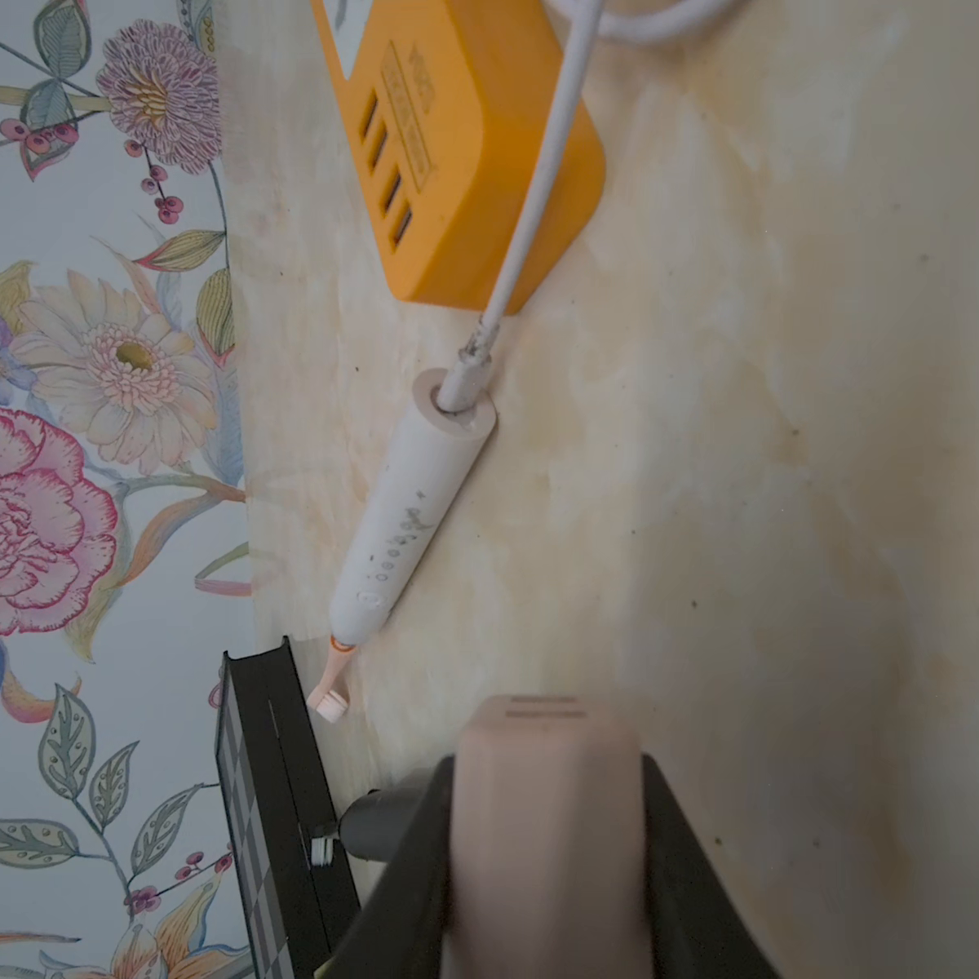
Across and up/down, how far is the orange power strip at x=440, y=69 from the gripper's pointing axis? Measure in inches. To line the gripper up with the orange power strip at x=440, y=69 in its own frame, it should move 0.8 in to the left and 4.2 in up.
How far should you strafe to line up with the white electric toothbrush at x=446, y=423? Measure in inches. The TCP must translate sideways to align with the white electric toothbrush at x=446, y=423, by 1.1 in to the left.
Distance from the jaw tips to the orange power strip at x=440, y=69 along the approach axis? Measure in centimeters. Counting only the direction the gripper points, the orange power strip at x=440, y=69 is ahead of the jaw tips by 6.3 cm.
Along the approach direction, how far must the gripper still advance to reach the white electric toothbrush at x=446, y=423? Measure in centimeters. Looking down the gripper's axis, the fingertips are behind the white electric toothbrush at x=446, y=423 by 7.0 cm.
